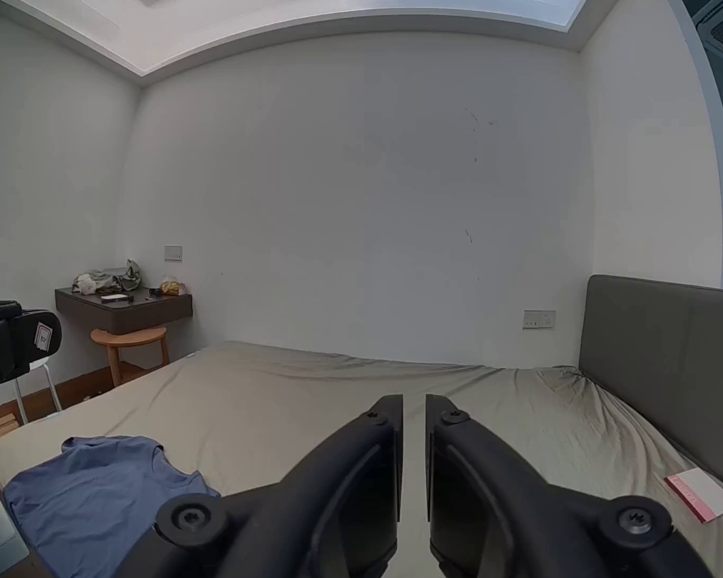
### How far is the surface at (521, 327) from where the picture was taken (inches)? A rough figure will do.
53 inches

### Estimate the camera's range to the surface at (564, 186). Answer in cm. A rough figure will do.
121 centimeters

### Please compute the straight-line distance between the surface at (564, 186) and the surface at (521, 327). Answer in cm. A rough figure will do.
76 centimeters

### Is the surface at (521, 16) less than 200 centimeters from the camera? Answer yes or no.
yes

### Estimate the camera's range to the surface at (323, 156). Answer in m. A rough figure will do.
1.49 meters

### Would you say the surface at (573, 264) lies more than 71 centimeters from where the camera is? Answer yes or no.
yes

